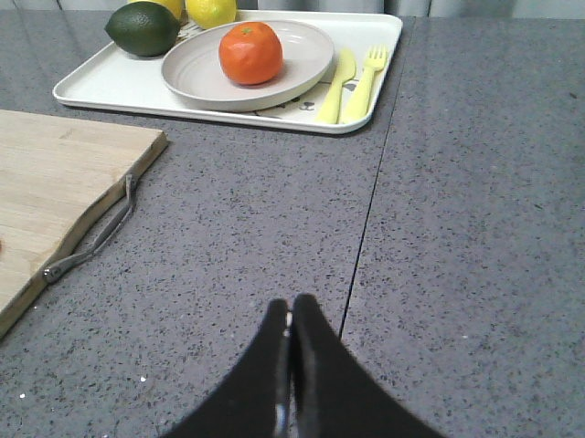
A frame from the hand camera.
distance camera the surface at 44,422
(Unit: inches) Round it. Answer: approximately 10 in
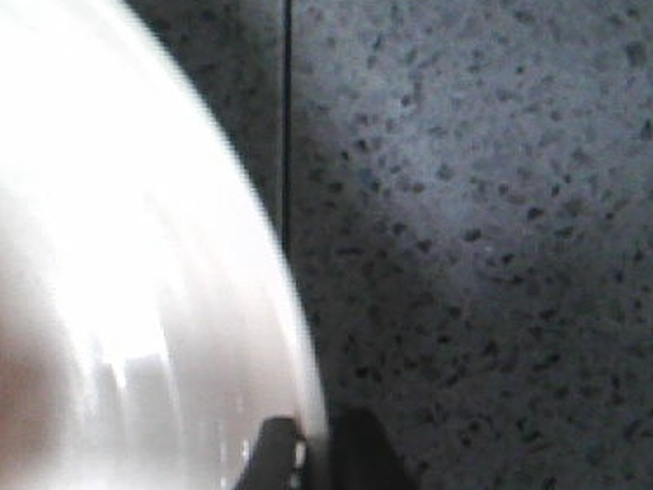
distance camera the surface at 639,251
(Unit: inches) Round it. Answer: approximately 5 in
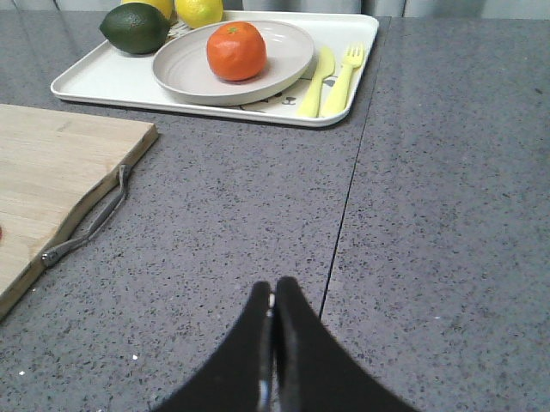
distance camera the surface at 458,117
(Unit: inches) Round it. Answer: approximately 17 in
